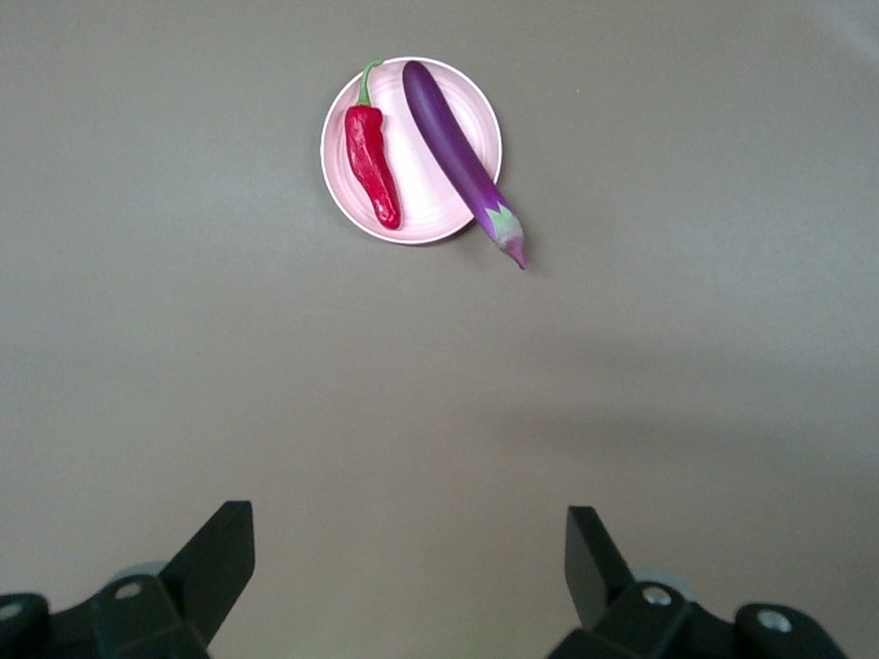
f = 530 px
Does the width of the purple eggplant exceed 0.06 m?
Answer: No
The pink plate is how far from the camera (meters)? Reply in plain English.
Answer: Looks like 0.604 m.
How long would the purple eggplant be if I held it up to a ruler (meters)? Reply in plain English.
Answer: I make the purple eggplant about 0.247 m.
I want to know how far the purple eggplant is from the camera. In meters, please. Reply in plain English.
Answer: 0.551 m or so.
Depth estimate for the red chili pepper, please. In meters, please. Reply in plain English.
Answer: Roughly 0.566 m.
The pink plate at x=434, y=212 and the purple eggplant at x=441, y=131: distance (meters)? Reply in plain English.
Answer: I'd say 0.090 m.
